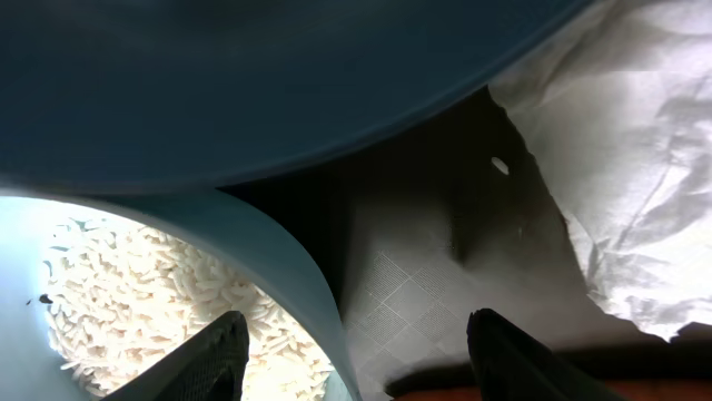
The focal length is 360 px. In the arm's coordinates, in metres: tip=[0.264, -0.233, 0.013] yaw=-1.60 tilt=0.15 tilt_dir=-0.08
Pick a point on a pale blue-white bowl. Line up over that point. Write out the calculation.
Pale blue-white bowl: at (300, 283)
Where the gripper would land: (355, 285)
Offset right in the picture ≈ -0.013 m
Offset up in the picture ≈ 0.020 m
Picture right, in the arm's axes = (cos(yaw), sin(yaw)) = (cos(-1.60), sin(-1.60)) = (-0.029, -1.000)
Picture up, in the arm's axes = (-sin(yaw), cos(yaw)) = (1.000, -0.029)
Move = offset right × picture right + offset up × picture up = -0.013 × (-0.029, -1.000) + 0.020 × (1.000, -0.029) = (0.020, 0.012) m
Goal = tip + move = (0.264, -0.233) + (0.020, 0.012) = (0.284, -0.221) m
Distance to move = √(0.020² + 0.012²) = 0.023 m
Already lined up (within 0.02 m)? 0.023 ≥ 0.02, so no
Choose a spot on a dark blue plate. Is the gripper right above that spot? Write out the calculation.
Dark blue plate: at (278, 77)
Where the gripper would land: (355, 285)
Offset right in the picture ≈ -0.016 m
Offset up in the picture ≈ 0.063 m
Picture right, in the arm's axes = (cos(yaw), sin(yaw)) = (cos(-1.60), sin(-1.60)) = (-0.029, -1.000)
Picture up, in the arm's axes = (-sin(yaw), cos(yaw)) = (1.000, -0.029)
Move = offset right × picture right + offset up × picture up = -0.016 × (-0.029, -1.000) + 0.063 × (1.000, -0.029) = (0.063, 0.014) m
Goal = tip + move = (0.264, -0.233) + (0.063, 0.014) = (0.327, -0.219) m
Distance to move = √(0.063² + 0.014²) = 0.065 m
Lined up (within 0.02 m)? 0.065 ≥ 0.02, so no
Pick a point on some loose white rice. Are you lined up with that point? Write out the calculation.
Loose white rice: at (156, 295)
Where the gripper would land: (355, 285)
Offset right in the picture ≈ -0.060 m
Offset up in the picture ≈ 0.000 m
Picture right, in the arm's axes = (cos(yaw), sin(yaw)) = (cos(-1.60), sin(-1.60)) = (-0.029, -1.000)
Picture up, in the arm's axes = (-sin(yaw), cos(yaw)) = (1.000, -0.029)
Move = offset right × picture right + offset up × picture up = -0.060 × (-0.029, -1.000) + 0.000 × (1.000, -0.029) = (0.002, 0.060) m
Goal = tip + move = (0.264, -0.233) + (0.002, 0.060) = (0.266, -0.173) m
Distance to move = √(0.002² + 0.060²) = 0.060 m
Lined up (within 0.02 m)? 0.060 ≥ 0.02, so no
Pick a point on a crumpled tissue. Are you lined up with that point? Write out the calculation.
Crumpled tissue: at (629, 145)
Where the gripper would land: (355, 285)
Offset right in the picture ≈ 0.057 m
Offset up in the picture ≈ 0.050 m
Picture right, in the arm's axes = (cos(yaw), sin(yaw)) = (cos(-1.60), sin(-1.60)) = (-0.029, -1.000)
Picture up, in the arm's axes = (-sin(yaw), cos(yaw)) = (1.000, -0.029)
Move = offset right × picture right + offset up × picture up = 0.057 × (-0.029, -1.000) + 0.050 × (1.000, -0.029) = (0.048, -0.058) m
Goal = tip + move = (0.264, -0.233) + (0.048, -0.058) = (0.312, -0.291) m
Distance to move = √(0.048² + (-0.058)²) = 0.075 m
Lined up (within 0.02 m)? 0.075 ≥ 0.02, so no
